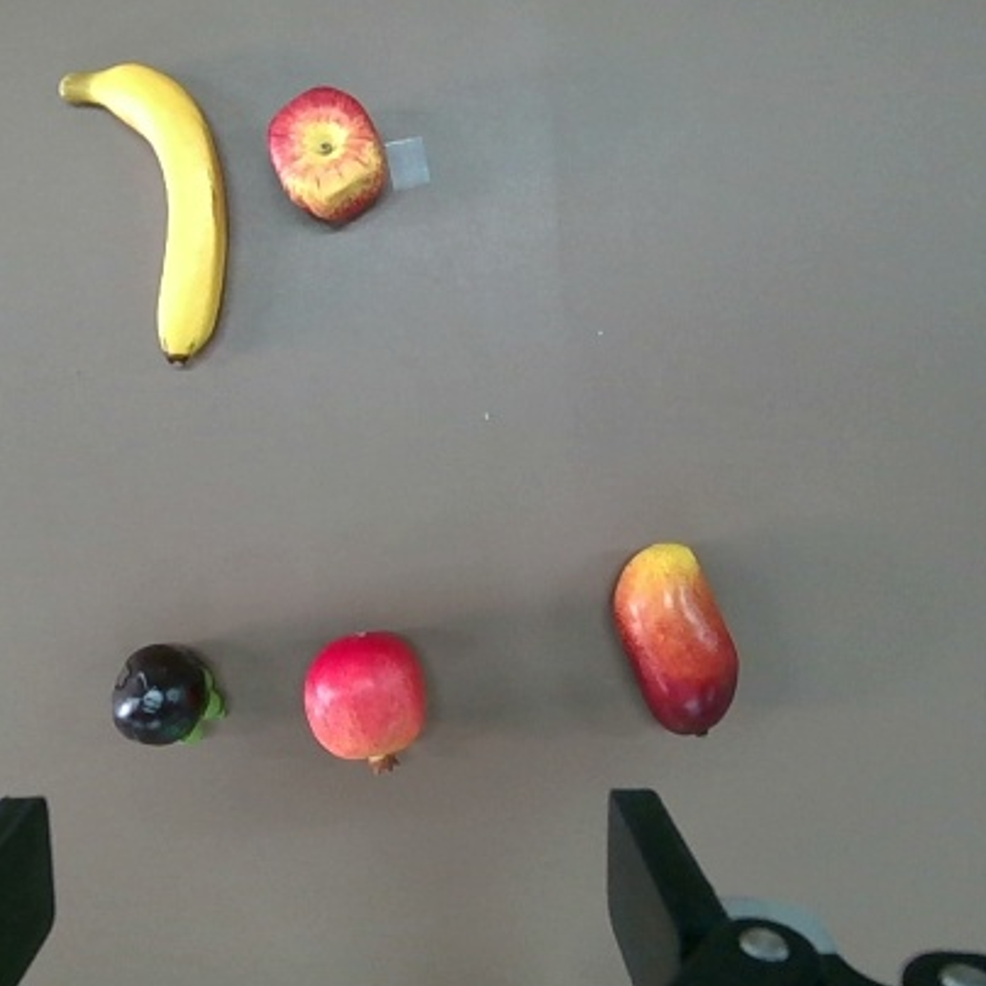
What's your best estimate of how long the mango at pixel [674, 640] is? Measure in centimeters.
11.4 cm.

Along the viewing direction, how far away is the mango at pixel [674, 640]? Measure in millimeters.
570 mm.

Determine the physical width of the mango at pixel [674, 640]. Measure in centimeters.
6.3 cm.

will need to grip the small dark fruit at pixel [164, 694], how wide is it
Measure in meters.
0.072 m.

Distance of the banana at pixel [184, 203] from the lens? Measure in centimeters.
57.2 cm.

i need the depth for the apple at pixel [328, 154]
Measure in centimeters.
53.6 cm.

